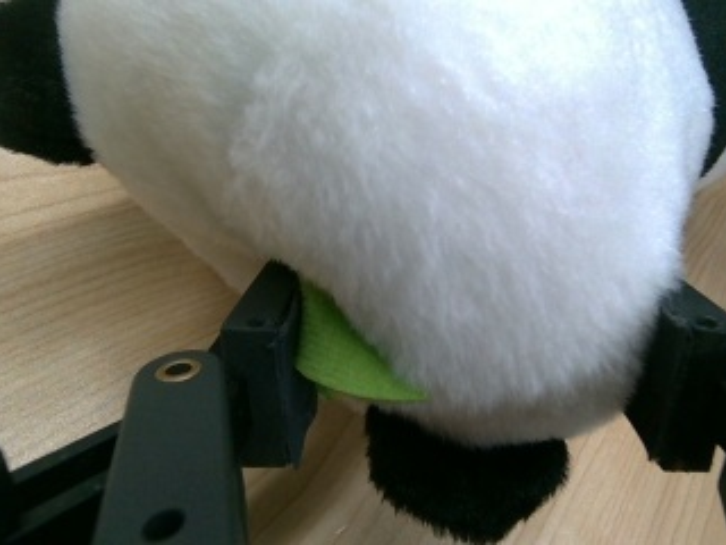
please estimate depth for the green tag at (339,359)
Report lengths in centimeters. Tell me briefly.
Looks like 7.6 cm.
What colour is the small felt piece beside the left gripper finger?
The felt piece is bright green.
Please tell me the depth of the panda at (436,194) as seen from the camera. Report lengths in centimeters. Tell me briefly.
7.7 cm or so.
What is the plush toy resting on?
The plush toy is resting on a surface with a wood grain.
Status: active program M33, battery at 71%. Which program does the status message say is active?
The active program is M33.
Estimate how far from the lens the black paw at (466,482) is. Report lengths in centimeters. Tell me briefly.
The camera is 8.8 cm from the black paw at (466,482).
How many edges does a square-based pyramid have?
Eight edges
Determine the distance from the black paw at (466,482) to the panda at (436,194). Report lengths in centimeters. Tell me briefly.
approx 5.2 cm
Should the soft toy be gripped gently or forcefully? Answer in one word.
Gently
